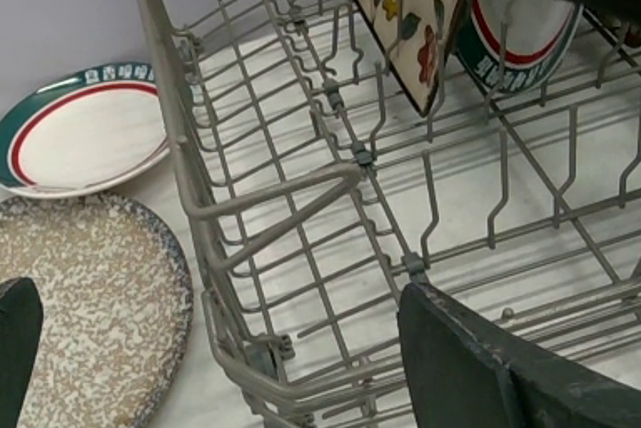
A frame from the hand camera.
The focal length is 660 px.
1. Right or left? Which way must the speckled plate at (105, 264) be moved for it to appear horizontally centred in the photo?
right
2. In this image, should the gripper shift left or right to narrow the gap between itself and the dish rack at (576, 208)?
right
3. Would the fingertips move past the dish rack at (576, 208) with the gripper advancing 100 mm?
no
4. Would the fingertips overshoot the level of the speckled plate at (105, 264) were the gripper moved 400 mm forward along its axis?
yes
